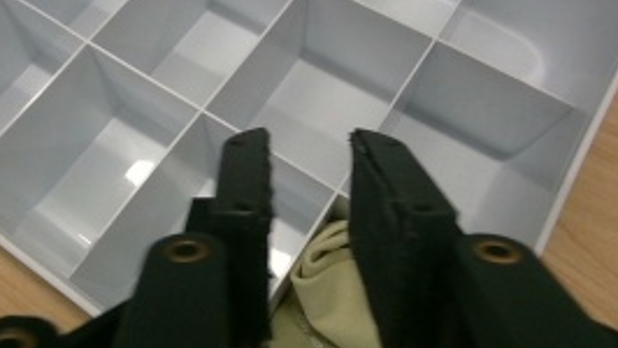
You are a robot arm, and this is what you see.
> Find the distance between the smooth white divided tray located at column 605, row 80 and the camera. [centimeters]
18.7 centimeters
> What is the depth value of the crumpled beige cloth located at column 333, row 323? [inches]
7.3 inches
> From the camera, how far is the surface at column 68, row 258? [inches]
8.5 inches
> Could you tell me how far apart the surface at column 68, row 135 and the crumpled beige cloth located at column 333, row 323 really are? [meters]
0.146 meters
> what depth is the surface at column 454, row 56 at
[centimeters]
20.9 centimeters
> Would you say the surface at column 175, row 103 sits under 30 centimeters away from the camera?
Yes
